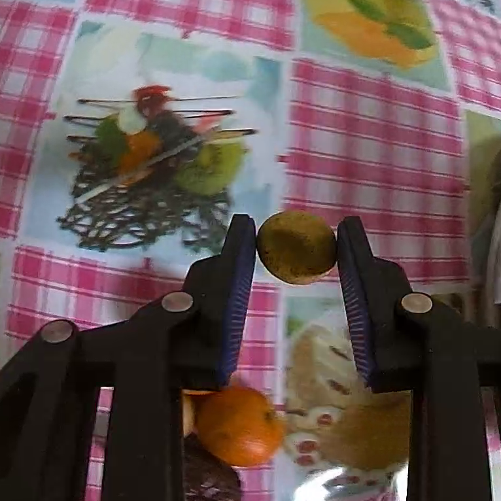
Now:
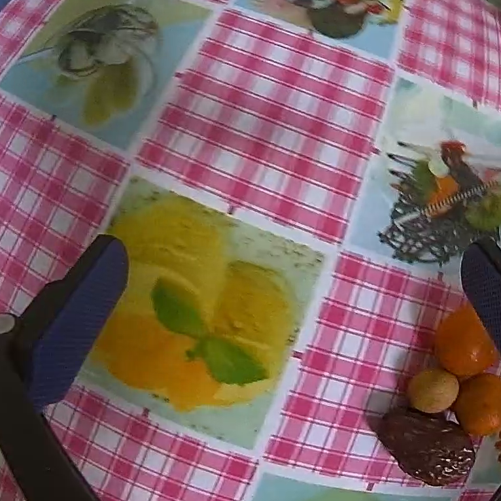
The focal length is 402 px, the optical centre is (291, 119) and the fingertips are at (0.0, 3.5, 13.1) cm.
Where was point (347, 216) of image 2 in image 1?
[20, 201]
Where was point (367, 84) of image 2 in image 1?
[44, 37]
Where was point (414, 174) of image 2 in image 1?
[99, 137]
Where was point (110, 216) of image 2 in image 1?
out of view
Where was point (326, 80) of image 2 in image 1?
[0, 42]
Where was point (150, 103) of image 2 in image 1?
out of view
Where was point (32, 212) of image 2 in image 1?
out of view
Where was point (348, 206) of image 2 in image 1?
[20, 189]
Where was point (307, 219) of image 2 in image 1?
out of view
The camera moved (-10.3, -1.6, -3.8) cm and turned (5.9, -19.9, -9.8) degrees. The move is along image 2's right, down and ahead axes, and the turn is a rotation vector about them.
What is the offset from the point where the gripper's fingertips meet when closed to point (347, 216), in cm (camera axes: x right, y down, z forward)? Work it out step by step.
Same point in image 1: (20, 201)
Lens distortion: too large to triangulate
Depth ~ 21.8 cm
Right of the camera ~ 3.2 cm
Down from the camera ~ 5.4 cm
Offset = (right, down, depth) - fingertips = (3.2, 5.4, 21.8) - (0.0, 3.5, 13.1) = (3.2, 1.9, 8.7) cm
Between the fingers? no
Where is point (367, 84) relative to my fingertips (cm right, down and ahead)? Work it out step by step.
Same point in image 1: (44, 37)
Lens distortion: too large to triangulate
Depth ~ 25.6 cm
Right of the camera ~ 5.0 cm
Down from the camera ~ -2.3 cm
Offset = (right, down, depth) - fingertips = (5.0, -2.3, 25.6) - (0.0, 3.5, 13.1) = (5.0, -5.8, 12.5) cm
Between the fingers? no
